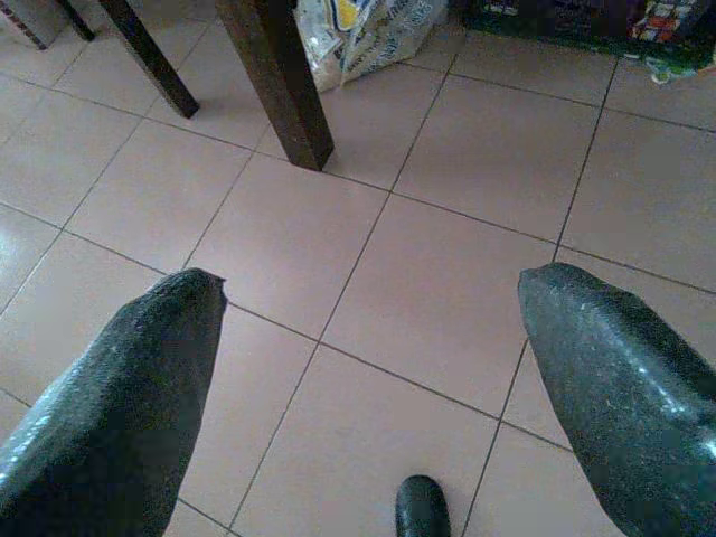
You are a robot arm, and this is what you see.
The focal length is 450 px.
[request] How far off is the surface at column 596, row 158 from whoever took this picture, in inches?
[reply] About 30.1 inches
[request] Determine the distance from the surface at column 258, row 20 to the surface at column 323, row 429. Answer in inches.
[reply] About 21.6 inches
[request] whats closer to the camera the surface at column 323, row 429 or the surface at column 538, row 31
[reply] The surface at column 323, row 429
